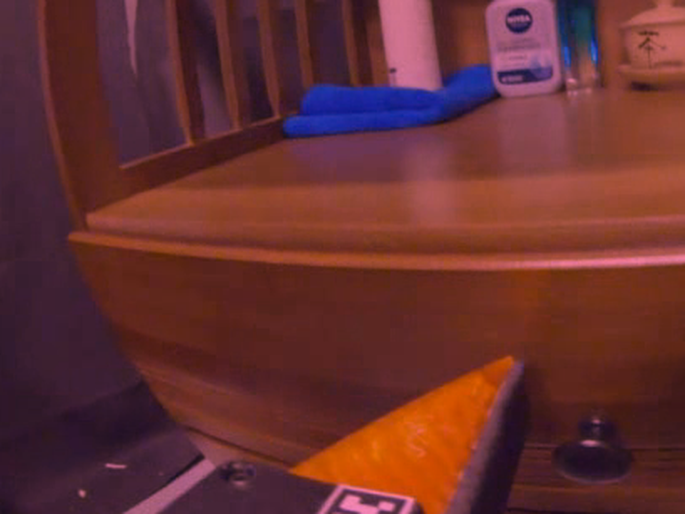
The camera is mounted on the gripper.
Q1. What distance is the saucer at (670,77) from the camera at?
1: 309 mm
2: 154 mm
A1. 1: 309 mm

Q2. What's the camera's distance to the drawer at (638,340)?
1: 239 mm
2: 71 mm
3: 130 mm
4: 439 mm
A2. 3: 130 mm

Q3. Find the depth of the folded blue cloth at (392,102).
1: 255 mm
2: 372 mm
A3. 2: 372 mm

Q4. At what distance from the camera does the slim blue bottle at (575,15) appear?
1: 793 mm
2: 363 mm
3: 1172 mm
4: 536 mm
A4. 2: 363 mm

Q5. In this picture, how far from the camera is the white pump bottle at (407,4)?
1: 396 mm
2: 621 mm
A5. 1: 396 mm

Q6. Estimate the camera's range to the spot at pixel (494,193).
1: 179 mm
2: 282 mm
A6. 1: 179 mm

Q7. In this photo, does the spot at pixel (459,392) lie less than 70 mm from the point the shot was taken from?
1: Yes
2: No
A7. 2: No

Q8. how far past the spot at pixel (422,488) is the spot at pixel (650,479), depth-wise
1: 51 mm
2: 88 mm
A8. 1: 51 mm

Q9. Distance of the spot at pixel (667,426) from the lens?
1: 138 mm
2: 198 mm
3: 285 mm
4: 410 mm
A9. 1: 138 mm

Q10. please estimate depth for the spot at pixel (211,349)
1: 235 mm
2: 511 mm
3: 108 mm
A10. 1: 235 mm

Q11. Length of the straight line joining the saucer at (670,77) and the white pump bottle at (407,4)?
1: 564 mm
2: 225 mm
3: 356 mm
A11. 2: 225 mm

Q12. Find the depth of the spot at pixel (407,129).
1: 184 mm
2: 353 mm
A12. 2: 353 mm

